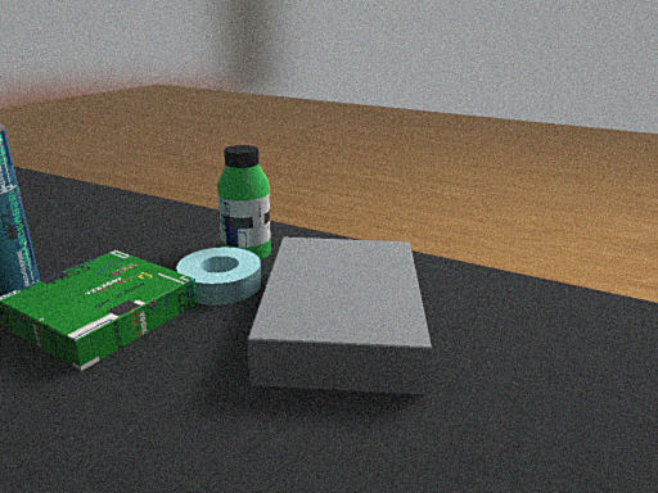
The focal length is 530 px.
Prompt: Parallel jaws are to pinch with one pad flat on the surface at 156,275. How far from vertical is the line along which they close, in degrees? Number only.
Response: 0

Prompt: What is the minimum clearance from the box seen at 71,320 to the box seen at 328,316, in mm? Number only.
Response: 60

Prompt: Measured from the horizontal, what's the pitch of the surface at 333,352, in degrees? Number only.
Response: 90

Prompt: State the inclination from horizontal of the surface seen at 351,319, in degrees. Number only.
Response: 0

